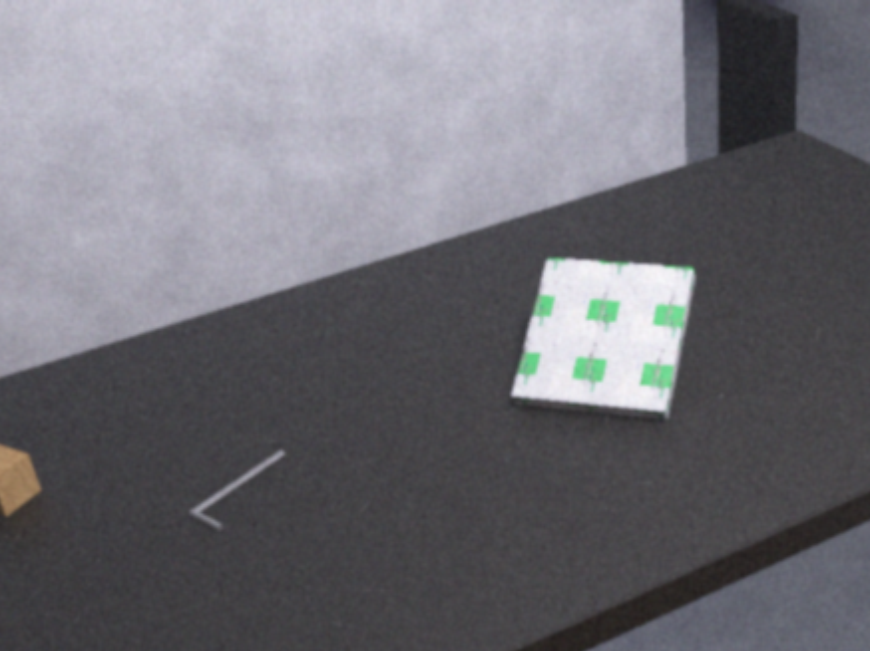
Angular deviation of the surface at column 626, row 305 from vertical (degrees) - 62°
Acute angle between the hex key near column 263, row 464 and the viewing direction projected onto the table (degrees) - 46°
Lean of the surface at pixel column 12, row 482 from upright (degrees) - 1°
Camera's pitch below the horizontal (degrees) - 30°
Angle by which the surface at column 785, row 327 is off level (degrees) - 0°
